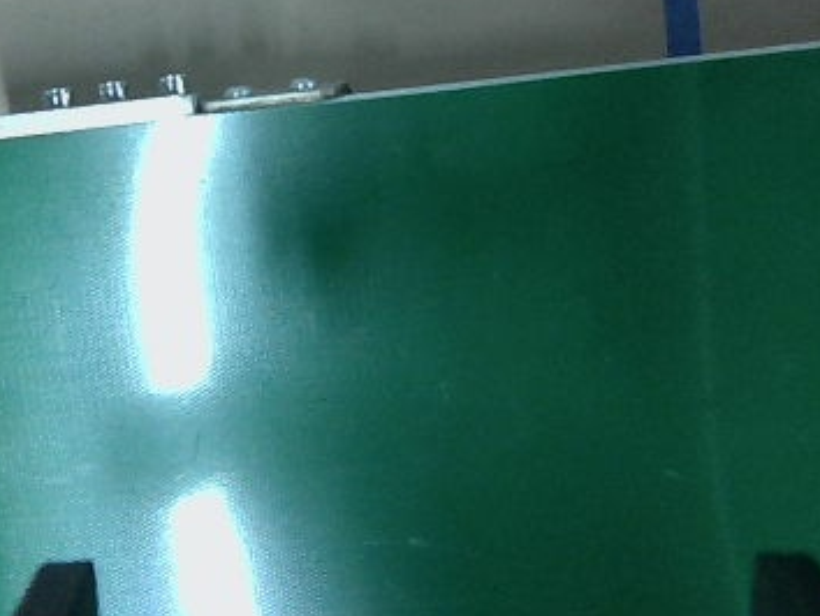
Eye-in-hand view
Q1. How far would the fingers have to move in a straight line to touch the green conveyor belt located at (436,390)?
A1. 10.1 cm.

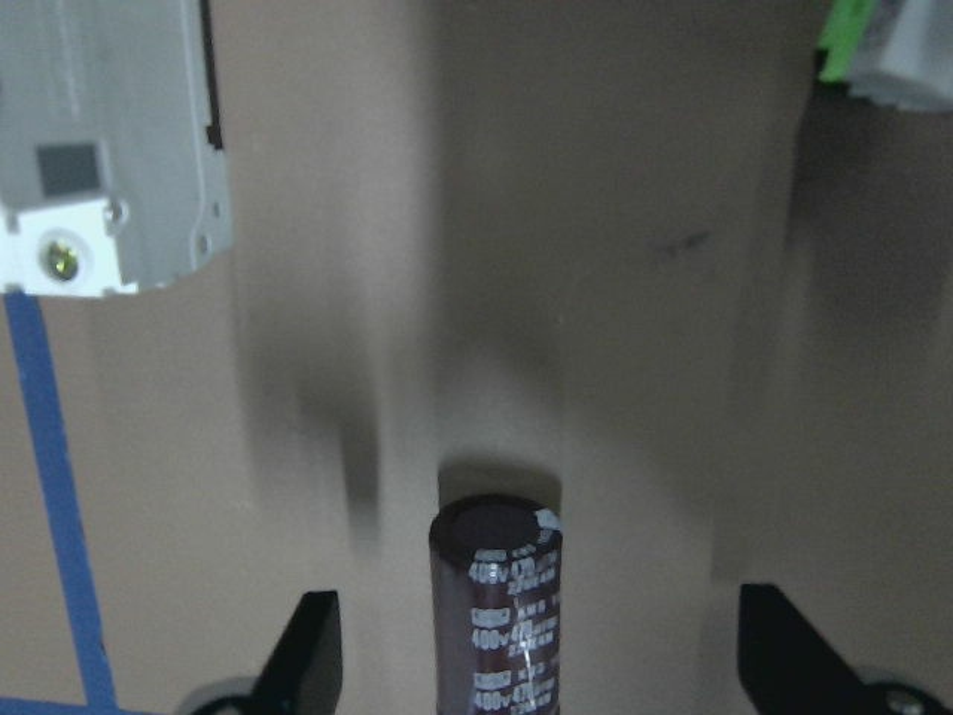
Q2. How far would the fingers have to move in a straight line to touch the dark purplish-brown capacitor located at (495,542)?
A2. 2.5 cm.

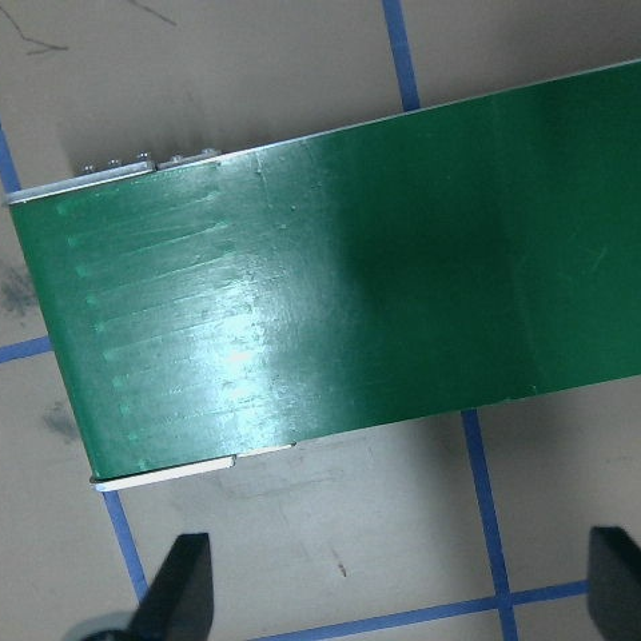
Q3. How far would the fingers have to move in a straight line to touch the green conveyor belt located at (558,234)?
A3. 19.6 cm.

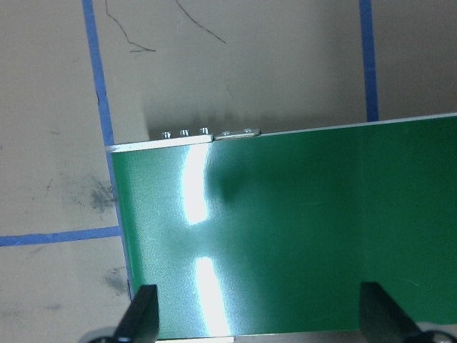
Q4. How far would the fingers have to move in a straight line to touch the green conveyor belt located at (258,234)?
A4. 8.5 cm.

